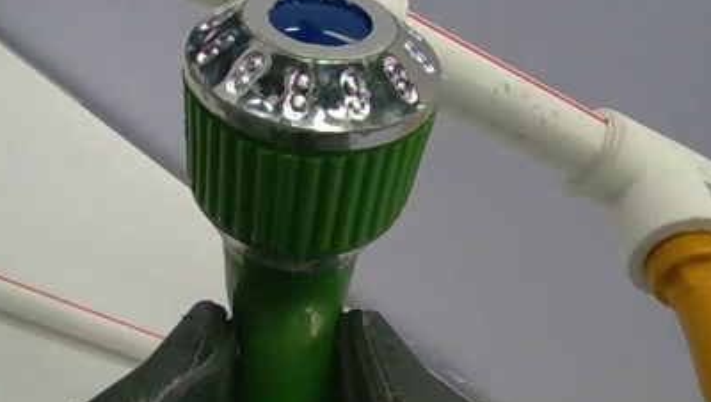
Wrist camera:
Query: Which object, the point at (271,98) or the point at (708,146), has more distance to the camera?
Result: point at (708,146)
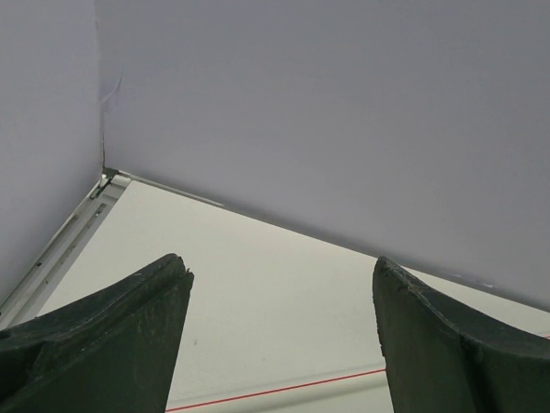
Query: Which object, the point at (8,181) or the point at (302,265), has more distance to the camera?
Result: point at (302,265)
